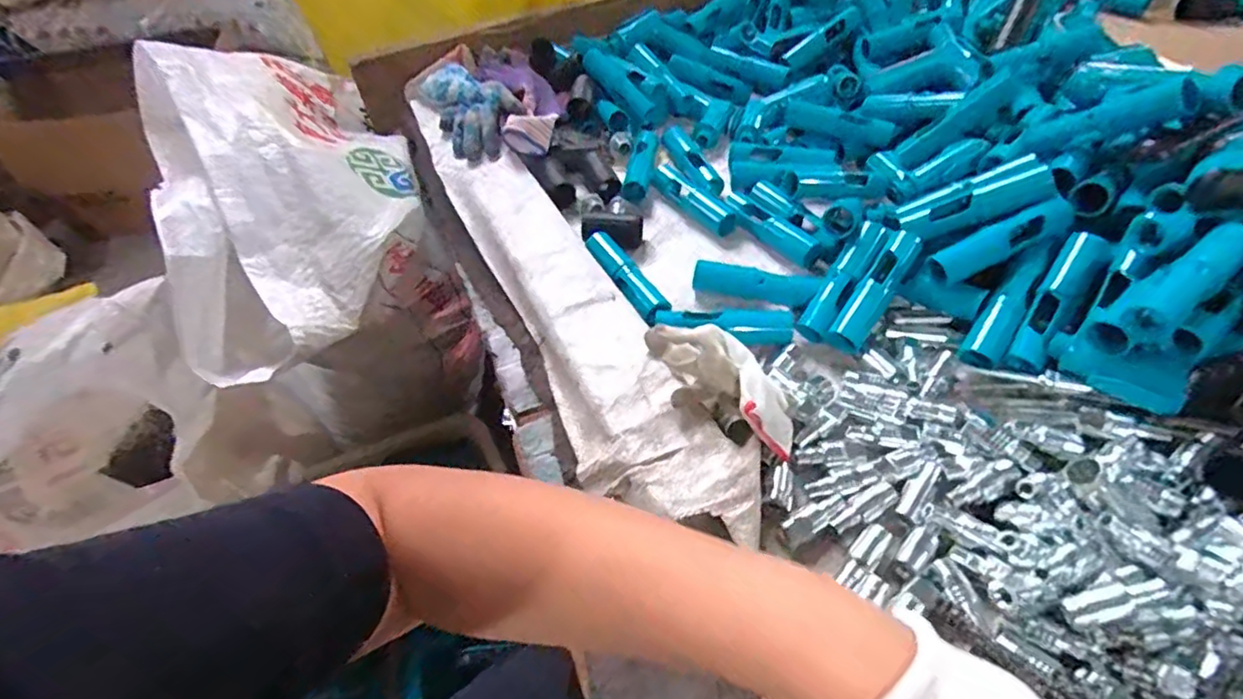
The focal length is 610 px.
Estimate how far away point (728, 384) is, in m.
0.43
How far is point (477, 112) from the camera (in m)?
0.74
